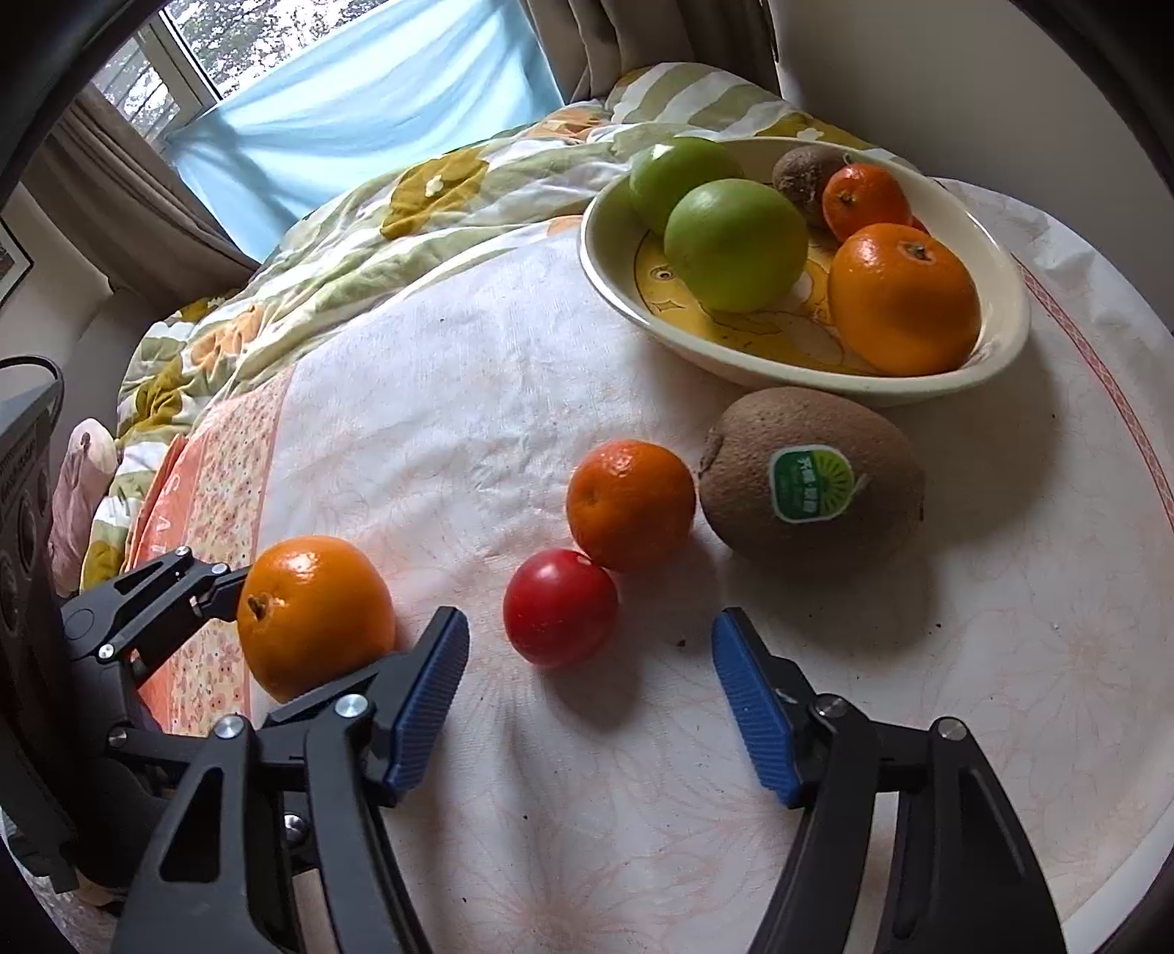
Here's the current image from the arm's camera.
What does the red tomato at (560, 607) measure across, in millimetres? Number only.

30

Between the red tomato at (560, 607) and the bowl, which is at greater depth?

bowl

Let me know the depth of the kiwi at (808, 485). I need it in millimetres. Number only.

96

